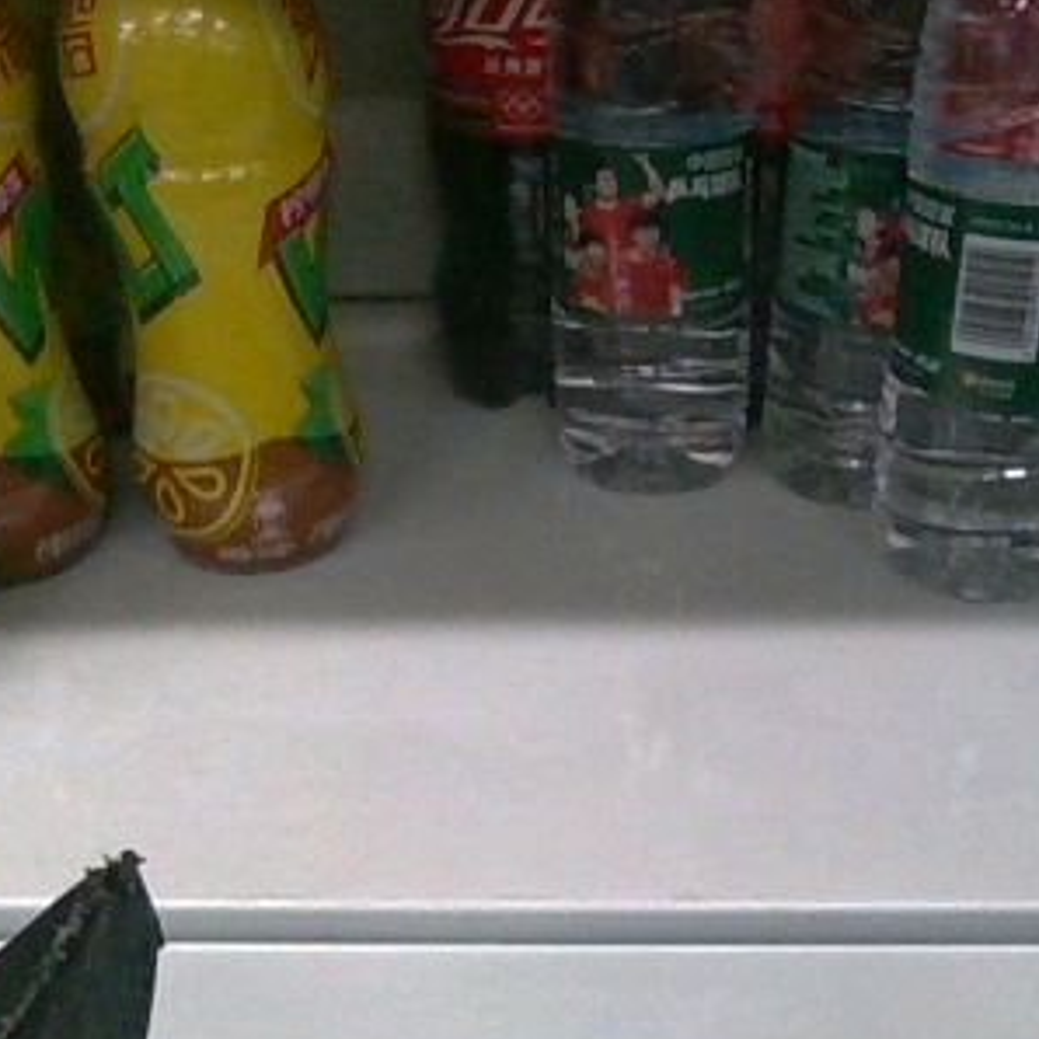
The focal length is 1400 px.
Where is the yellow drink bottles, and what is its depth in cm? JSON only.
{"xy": [221, 196], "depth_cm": 35.8}
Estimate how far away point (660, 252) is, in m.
0.425
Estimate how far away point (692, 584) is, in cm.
42.0
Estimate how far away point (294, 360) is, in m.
0.395
